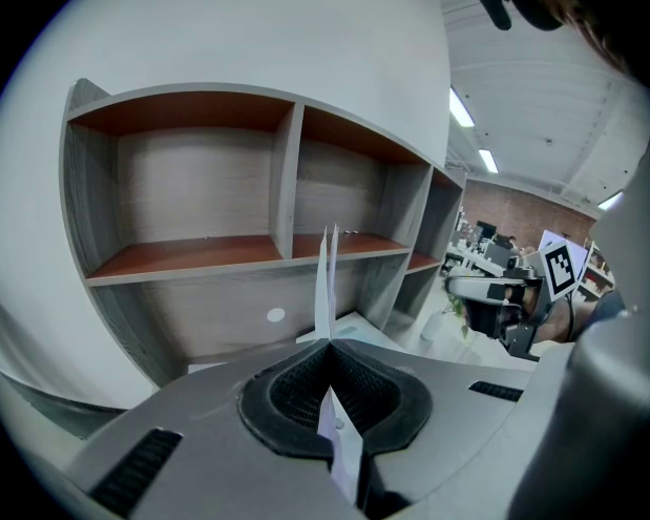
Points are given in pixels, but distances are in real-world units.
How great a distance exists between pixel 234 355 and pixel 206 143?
20.37 inches

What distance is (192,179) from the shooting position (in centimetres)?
21.1

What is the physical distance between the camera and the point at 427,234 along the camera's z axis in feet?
1.803

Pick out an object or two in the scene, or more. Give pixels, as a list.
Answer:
- paper [321, 293]

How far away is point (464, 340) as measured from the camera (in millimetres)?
494

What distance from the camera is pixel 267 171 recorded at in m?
0.270

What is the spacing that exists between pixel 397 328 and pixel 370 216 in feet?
1.460

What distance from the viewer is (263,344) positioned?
1.428ft

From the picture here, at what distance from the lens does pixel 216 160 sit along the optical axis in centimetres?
21.9

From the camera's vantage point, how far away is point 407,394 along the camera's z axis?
0.138 feet

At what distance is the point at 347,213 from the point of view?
0.397m

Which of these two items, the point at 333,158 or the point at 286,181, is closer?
the point at 286,181

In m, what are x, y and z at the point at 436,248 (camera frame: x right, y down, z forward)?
(0.420, -0.045, 0.529)

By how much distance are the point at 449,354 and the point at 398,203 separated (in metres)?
0.568

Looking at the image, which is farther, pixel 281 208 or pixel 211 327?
pixel 211 327

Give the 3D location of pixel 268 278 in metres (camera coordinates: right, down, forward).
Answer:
(-0.134, 0.045, 0.363)

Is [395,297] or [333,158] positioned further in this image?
[395,297]

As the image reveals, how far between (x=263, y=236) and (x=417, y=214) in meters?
0.349
